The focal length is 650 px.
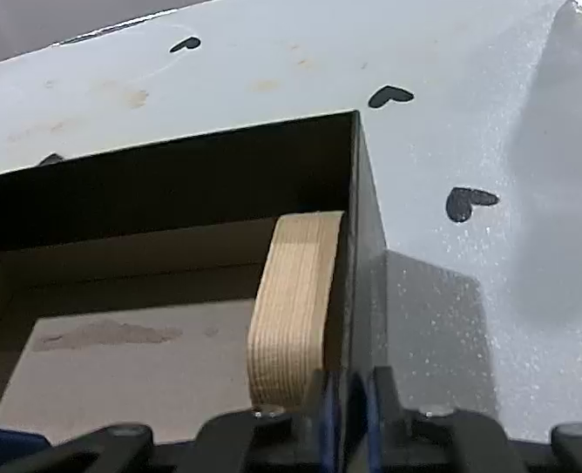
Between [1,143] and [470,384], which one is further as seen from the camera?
[1,143]

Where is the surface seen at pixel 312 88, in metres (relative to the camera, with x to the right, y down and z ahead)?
(0.013, -0.095, 0.410)

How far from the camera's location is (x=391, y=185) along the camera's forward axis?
0.311 meters

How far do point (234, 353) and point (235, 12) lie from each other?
394mm

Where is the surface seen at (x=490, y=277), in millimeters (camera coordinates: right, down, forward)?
(79, 16, 249)

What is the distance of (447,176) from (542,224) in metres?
0.059

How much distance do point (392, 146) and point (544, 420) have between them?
18.0cm

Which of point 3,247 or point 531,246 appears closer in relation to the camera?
point 531,246

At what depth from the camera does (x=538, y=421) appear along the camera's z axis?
0.637 feet

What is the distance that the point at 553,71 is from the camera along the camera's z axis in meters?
0.357

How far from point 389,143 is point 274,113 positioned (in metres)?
0.090

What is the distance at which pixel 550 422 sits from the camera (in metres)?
0.192

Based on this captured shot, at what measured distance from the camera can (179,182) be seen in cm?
26.3

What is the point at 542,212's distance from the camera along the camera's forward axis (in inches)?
10.55

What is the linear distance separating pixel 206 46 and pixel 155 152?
0.286 m

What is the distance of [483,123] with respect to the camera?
332 millimetres

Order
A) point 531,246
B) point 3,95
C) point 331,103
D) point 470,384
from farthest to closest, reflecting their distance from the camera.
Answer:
point 3,95
point 331,103
point 531,246
point 470,384

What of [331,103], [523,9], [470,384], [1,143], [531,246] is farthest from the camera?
[1,143]

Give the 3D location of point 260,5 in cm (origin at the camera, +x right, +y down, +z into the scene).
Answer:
(-3.0, -20.7, 55.9)

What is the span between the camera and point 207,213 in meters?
0.272

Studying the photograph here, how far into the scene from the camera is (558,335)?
0.714ft

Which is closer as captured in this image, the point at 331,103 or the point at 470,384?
the point at 470,384

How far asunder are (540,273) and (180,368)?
0.483ft
